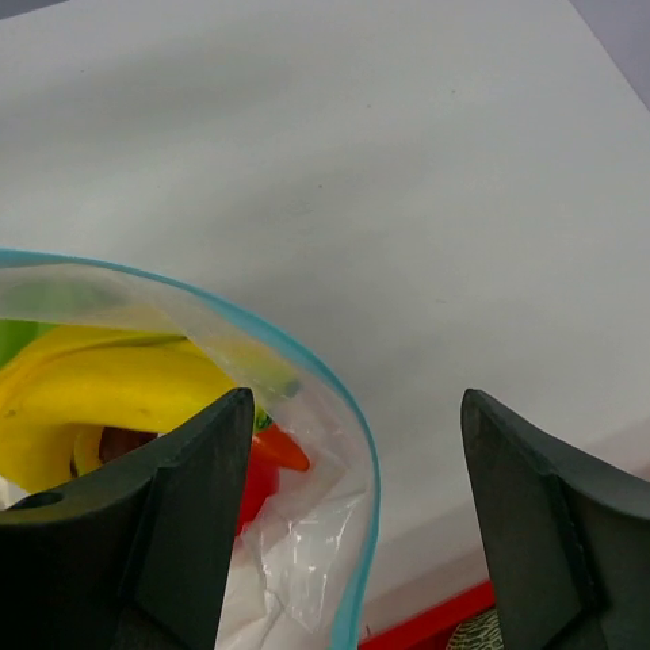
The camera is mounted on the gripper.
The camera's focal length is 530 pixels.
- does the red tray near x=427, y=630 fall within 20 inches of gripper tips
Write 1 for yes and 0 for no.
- 1
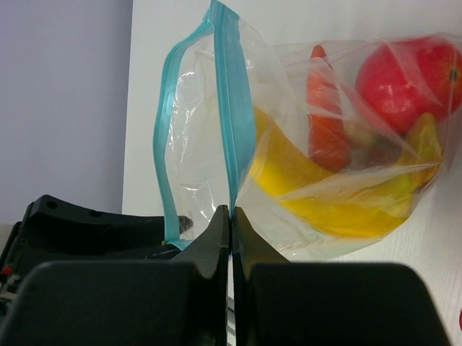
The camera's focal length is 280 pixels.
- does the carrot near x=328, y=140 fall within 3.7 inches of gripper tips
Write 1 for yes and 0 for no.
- 0
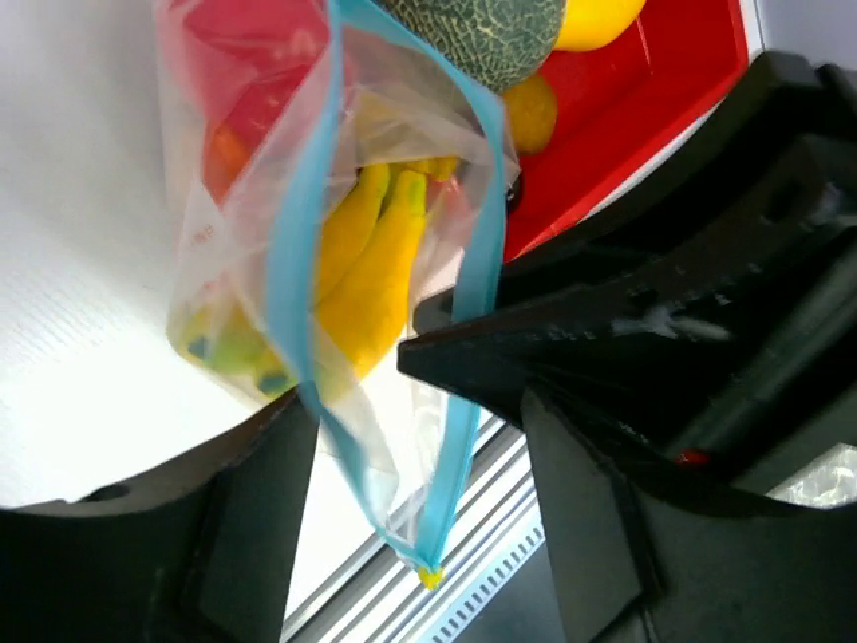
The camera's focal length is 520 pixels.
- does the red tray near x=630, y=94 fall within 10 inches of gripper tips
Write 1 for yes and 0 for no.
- 0
